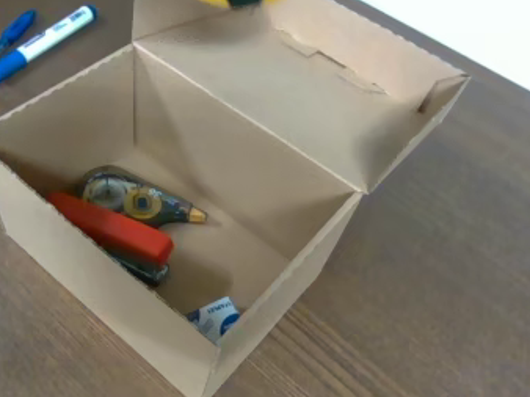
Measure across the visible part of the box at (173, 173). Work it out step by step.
Actual span ≈ 29.2 cm
Edges: (69, 290), (329, 0)
Span in the image = sqrt((329 - 69)^2 + (290 - 0)^2) = 389 px
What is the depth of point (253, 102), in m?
0.339
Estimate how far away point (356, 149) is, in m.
0.327
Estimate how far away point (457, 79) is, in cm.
35.7
